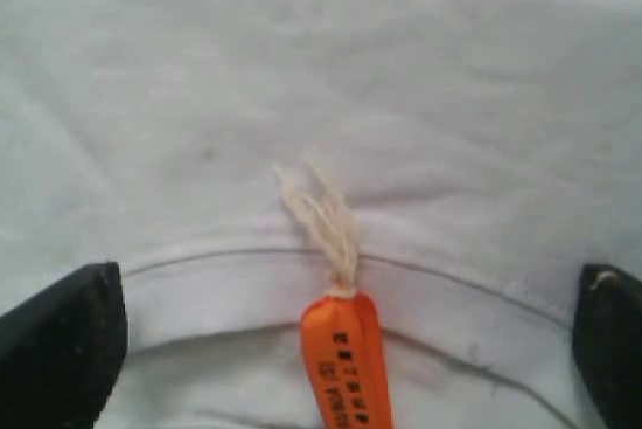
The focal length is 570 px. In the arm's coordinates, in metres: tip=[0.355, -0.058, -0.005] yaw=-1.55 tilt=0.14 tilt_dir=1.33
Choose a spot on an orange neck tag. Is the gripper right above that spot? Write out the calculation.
Orange neck tag: pixel (348, 374)
Where the gripper would land: (356, 305)
Offset right in the image: about 0.000 m
Offset up in the image: about -0.015 m
Image right, in the arm's axes = (cos(yaw), sin(yaw)) = (cos(-1.55), sin(-1.55)) = (0.021, -1.000)
Image up, in the arm's axes = (-sin(yaw), cos(yaw)) = (1.000, 0.021)
Move = offset right * image right + offset up * image up = 0.000 * (0.021, -1.000) + (-0.015) * (1.000, 0.021) = (-0.015, 0.000) m
Goal = tip + move = (0.355, -0.058) + (-0.015, 0.000) = (0.340, -0.058) m
Length of the move = sqrt((-0.015)^2 + 0.000^2) = 0.015 m
Lined up (within 0.02 m)? 0.015 < 0.02, so yes
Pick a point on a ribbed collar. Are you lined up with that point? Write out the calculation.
Ribbed collar: pixel (211, 289)
Where the gripper would land: (356, 305)
Offset right in the image: about -0.035 m
Offset up in the image: about -0.007 m (measured in the arm's xy plane; from this camera angle, the point appears above the landing spot)
Image right, in the arm's axes = (cos(yaw), sin(yaw)) = (cos(-1.55), sin(-1.55)) = (0.021, -1.000)
Image up, in the arm's axes = (-sin(yaw), cos(yaw)) = (1.000, 0.021)
Move = offset right * image right + offset up * image up = -0.035 * (0.021, -1.000) + (-0.007) * (1.000, 0.021) = (-0.008, 0.035) m
Goal = tip + move = (0.355, -0.058) + (-0.008, 0.035) = (0.347, -0.023) m
Length of the move = sqrt((-0.008)^2 + 0.035^2) = 0.036 m
Lined up (within 0.02 m)? 0.036 >= 0.02, so no
